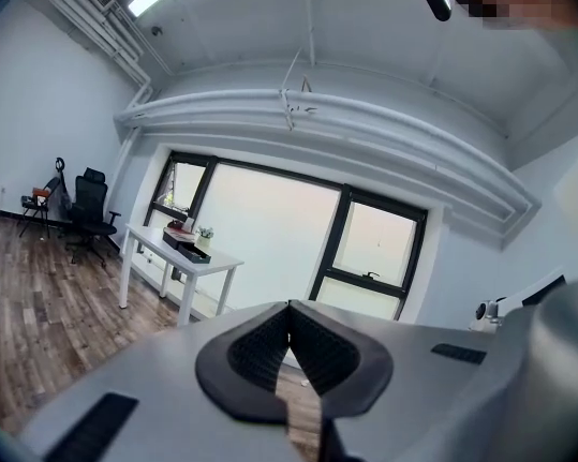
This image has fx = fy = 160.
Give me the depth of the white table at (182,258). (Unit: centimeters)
88.5 cm.
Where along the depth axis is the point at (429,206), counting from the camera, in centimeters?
132.0 cm.
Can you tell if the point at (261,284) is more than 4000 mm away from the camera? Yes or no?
No.
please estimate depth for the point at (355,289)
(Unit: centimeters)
153.3 cm.
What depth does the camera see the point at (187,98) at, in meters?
1.099 m.
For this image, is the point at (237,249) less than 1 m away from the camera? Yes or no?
No.
